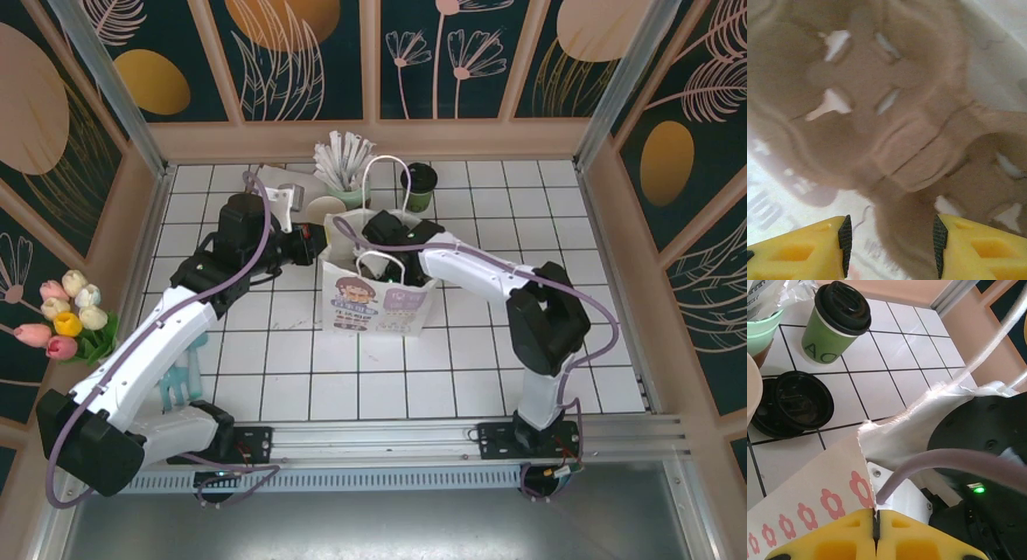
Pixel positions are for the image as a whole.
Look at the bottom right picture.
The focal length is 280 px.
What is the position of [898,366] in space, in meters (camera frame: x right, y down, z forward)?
(0.025, -0.114, 0.595)

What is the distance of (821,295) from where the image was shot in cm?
37.7

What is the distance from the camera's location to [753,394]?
0.221 m

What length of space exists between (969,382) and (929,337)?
0.157 m

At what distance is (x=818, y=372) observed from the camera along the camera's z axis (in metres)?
0.462

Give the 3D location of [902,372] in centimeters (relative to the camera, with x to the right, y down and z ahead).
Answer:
(3.2, -9.9, 59.1)

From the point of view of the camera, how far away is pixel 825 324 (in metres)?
0.381

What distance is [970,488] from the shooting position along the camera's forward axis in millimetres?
148

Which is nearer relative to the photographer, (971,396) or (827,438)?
(971,396)

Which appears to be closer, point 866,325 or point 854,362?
point 866,325

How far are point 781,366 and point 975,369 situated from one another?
22.52 inches

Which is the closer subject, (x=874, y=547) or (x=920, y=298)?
(x=874, y=547)

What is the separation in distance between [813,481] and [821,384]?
0.946 feet

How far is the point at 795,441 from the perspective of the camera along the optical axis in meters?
0.383

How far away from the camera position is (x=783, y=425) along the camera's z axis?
35.5cm

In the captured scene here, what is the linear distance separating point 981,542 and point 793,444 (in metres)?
0.277

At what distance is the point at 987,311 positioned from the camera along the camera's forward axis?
770 mm
